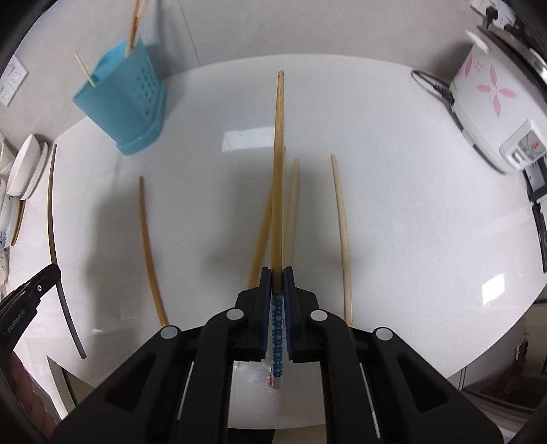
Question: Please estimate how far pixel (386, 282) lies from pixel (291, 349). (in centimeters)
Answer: Best guess: 15.6 cm.

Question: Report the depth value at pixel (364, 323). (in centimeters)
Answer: Somewhere near 17.5 cm.

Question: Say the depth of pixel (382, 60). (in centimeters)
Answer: Estimated at 29.1 cm.

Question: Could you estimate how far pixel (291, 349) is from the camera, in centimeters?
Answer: Roughly 6.9 cm from the viewpoint.

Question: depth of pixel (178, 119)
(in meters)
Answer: The camera is 0.256 m from pixel (178, 119).

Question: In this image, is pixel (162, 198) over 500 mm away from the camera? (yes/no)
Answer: no

